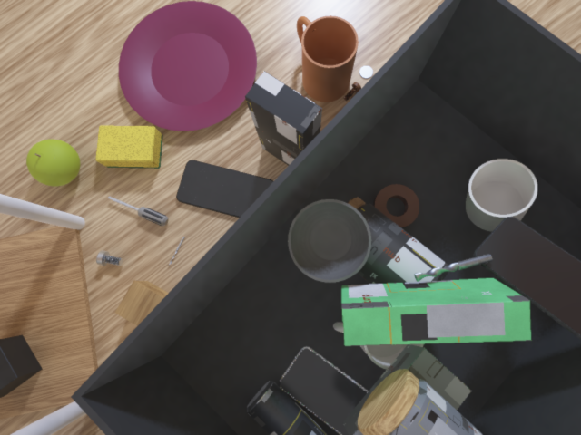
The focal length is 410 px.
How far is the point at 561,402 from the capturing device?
45.7cm

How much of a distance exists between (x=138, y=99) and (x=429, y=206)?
49.1 cm

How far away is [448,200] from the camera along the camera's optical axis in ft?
2.046

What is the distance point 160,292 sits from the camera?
0.596 m

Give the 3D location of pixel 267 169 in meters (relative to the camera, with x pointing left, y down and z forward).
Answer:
(0.037, -0.075, 0.646)

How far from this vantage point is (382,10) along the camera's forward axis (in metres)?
0.680

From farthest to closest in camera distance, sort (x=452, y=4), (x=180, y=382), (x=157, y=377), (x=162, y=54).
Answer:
(x=162, y=54) > (x=180, y=382) > (x=157, y=377) > (x=452, y=4)

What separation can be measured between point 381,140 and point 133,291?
433 millimetres

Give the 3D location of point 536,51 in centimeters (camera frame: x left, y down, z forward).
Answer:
(-27.2, -18.4, 45.2)

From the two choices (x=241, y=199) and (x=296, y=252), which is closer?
(x=296, y=252)

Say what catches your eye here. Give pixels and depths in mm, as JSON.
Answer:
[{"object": "bolt", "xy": [107, 258], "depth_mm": 618}, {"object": "plate", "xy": [187, 65], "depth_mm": 675}, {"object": "box", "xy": [434, 313], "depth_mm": 385}, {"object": "block", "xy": [140, 301], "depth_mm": 572}]

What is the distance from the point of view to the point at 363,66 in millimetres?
664

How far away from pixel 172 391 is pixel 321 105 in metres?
0.476

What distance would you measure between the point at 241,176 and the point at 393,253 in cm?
27.1

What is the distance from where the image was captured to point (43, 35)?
699 mm

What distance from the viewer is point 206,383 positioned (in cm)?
59.7

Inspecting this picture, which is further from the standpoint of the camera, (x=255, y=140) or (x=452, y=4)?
(x=255, y=140)

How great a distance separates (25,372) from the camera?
0.567 m
